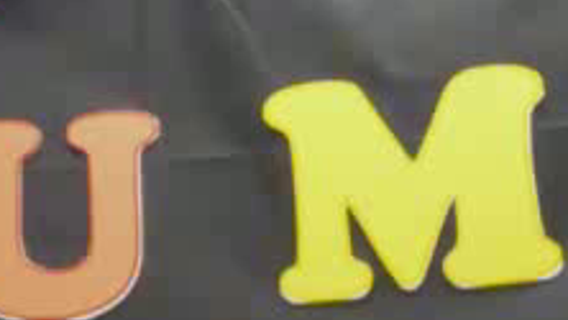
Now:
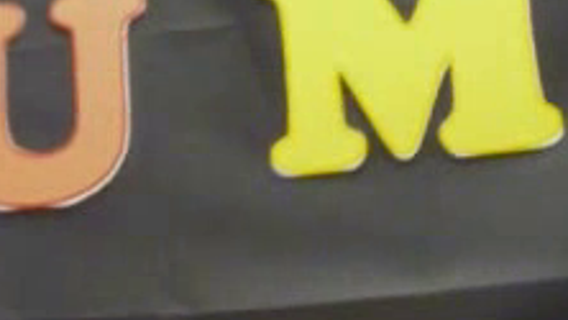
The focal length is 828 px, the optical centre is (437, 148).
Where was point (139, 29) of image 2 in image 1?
[152, 155]
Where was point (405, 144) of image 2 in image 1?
[410, 275]
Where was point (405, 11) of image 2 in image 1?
[411, 148]
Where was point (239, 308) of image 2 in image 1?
out of view
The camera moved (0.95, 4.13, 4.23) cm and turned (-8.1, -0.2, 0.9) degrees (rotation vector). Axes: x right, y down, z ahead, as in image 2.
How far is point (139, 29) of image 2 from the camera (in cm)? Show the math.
Same point in image 1: (152, 155)
Lens distortion: too large to triangulate
Depth by eye ≈ 101.1 cm
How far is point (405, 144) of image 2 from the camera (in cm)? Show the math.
Same point in image 1: (410, 275)
Lens distortion: too large to triangulate
Depth by eye ≈ 98.4 cm
